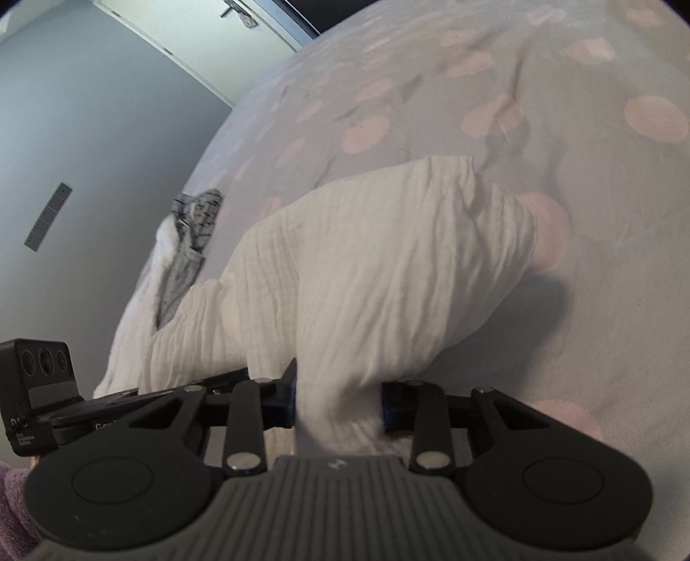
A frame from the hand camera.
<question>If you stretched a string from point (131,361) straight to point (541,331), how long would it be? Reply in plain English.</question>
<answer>approx 58.2 cm</answer>
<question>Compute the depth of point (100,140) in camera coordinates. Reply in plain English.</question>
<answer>Estimated at 142.1 cm.</answer>
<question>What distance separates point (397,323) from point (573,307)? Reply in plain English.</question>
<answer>Straight line: 13.2 cm.</answer>
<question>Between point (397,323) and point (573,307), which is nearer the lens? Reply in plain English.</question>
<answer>Pretty sure it's point (397,323).</answer>
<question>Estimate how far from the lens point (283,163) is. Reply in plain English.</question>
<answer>The camera is 49.6 cm from point (283,163).</answer>
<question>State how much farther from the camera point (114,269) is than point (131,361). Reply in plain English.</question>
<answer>About 99.8 cm further away.</answer>
